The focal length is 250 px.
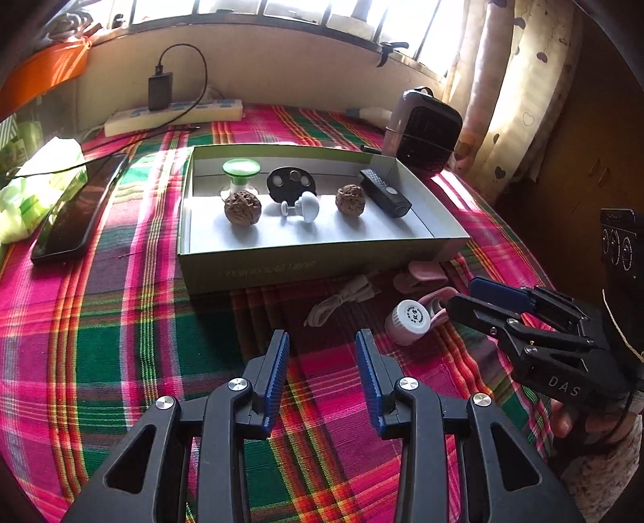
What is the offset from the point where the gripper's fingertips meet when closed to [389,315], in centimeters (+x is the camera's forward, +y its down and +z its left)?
(3.3, -0.6, -4.6)

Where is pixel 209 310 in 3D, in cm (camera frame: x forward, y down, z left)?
(13.8, 2.2, 6.7)

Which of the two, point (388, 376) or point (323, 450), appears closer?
point (388, 376)

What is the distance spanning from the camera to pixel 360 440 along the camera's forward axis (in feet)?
0.363

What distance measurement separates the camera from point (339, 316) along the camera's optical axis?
0.160 meters

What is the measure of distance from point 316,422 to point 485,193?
1.038 metres

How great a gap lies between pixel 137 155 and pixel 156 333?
0.256 metres

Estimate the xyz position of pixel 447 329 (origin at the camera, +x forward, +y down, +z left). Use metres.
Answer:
(0.176, 0.045, -0.100)

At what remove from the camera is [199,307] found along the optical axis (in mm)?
137

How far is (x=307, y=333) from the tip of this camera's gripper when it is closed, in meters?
0.018

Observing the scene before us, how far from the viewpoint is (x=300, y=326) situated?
14.8 cm

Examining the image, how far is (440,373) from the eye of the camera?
0.149m

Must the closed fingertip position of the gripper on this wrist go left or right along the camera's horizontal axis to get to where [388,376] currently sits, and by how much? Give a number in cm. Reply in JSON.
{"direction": "right", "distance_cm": 2.4}

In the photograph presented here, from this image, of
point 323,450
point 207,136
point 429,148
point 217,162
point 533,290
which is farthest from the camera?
point 429,148

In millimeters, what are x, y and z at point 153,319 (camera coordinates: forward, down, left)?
(122, 28, 101)

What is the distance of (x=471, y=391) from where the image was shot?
0.144m

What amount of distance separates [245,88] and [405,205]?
440 mm

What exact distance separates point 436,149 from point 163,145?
0.392 m

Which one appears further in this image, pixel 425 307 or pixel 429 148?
pixel 429 148

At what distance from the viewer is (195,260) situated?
0.385ft

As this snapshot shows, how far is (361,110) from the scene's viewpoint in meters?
0.479

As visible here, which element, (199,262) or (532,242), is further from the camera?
(532,242)

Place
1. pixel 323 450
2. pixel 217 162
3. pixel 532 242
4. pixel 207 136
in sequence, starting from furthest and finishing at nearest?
pixel 532 242, pixel 207 136, pixel 217 162, pixel 323 450

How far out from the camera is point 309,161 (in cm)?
25.1

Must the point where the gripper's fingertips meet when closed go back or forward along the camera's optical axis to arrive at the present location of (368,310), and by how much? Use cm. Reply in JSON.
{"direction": "forward", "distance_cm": 3.8}

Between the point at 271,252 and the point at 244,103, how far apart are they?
47.8cm

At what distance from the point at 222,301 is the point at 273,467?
10.1 cm
